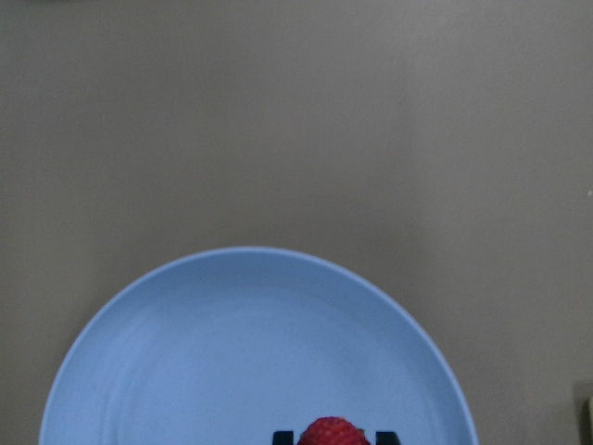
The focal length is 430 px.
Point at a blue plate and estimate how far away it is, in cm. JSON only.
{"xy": [237, 345], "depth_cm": 24.7}
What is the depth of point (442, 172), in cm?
24.7
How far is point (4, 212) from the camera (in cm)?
27.1
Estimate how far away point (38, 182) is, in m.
0.271
